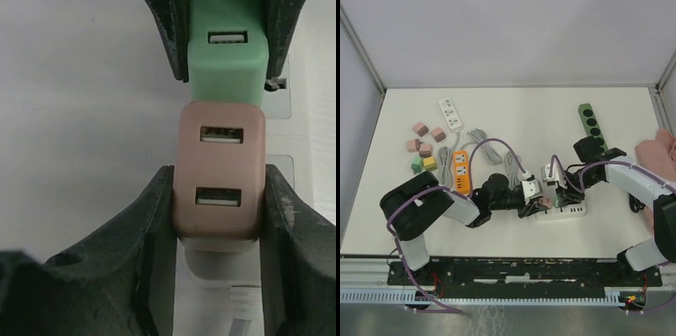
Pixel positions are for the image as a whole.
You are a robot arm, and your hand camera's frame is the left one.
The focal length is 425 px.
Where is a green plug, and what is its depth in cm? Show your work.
Position in the image: (225, 51)
Edge pixels: (189, 36), (266, 36)
Apparent span = 266 − 189 = 77 px
True span ≈ 2.3 cm
Depth = focal length × true span / apparent span = 425 × 2.3 / 77 = 12.7 cm
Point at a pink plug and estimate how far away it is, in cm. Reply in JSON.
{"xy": [218, 163], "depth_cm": 11.7}
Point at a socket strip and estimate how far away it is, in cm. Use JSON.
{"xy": [290, 137], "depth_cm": 20.4}
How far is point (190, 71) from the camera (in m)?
0.128
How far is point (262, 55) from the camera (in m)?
0.126
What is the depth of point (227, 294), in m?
0.174
